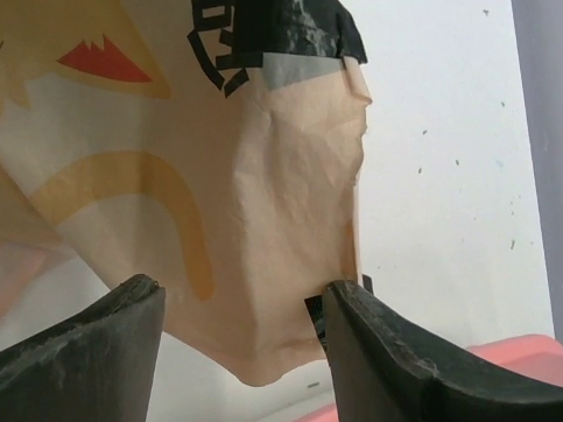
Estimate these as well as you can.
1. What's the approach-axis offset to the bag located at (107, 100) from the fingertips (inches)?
1.6 in
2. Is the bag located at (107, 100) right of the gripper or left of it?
Left
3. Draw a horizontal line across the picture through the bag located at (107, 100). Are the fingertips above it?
No
